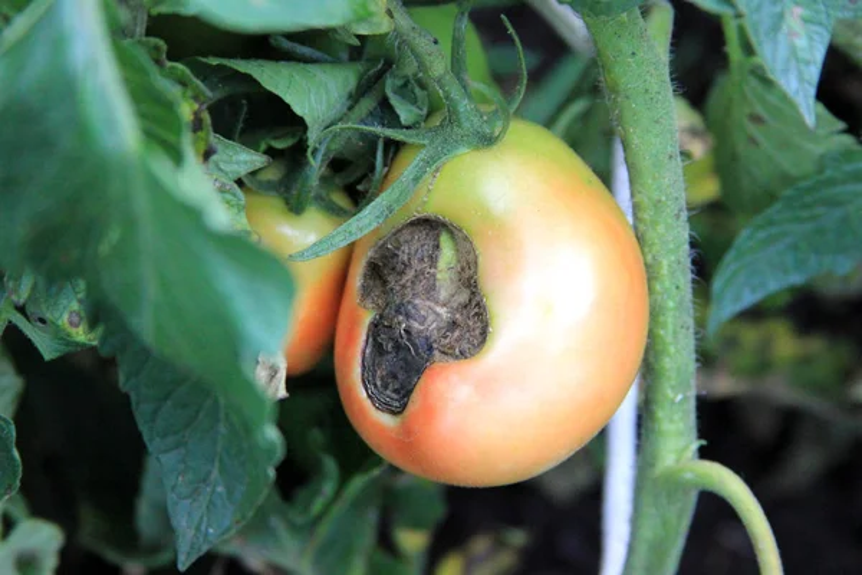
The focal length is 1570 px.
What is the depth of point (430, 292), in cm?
31.8
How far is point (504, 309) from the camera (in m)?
0.308
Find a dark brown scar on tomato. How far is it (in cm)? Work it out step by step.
Pixel: (418, 308)
Opposite edges: (390, 413), (443, 219)
Size in the image = sqrt((443 - 390)^2 + (413 - 219)^2) = 201 px
True size ≈ 4.1 cm
Distance from the camera = focal length * true size / size in the image = 1570 * 4.1 / 201 = 32.0 cm
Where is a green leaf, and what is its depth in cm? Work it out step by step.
Pixel: (197, 449)
Opposite edges: (117, 331), (237, 526)
Size in the image = sqrt((237 - 117)^2 + (526 - 331)^2) = 229 px
True size ≈ 4.6 cm
Distance from the camera = focal length * true size / size in the image = 1570 * 4.6 / 229 = 31.5 cm
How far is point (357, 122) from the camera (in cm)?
33.0
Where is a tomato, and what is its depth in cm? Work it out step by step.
Pixel: (493, 315)
Opposite edges: (418, 473), (568, 148)
Size in the image = sqrt((568 - 418)^2 + (473 - 148)^2) = 358 px
True size ≈ 7.1 cm
Distance from the camera = focal length * true size / size in the image = 1570 * 7.1 / 358 = 31.1 cm
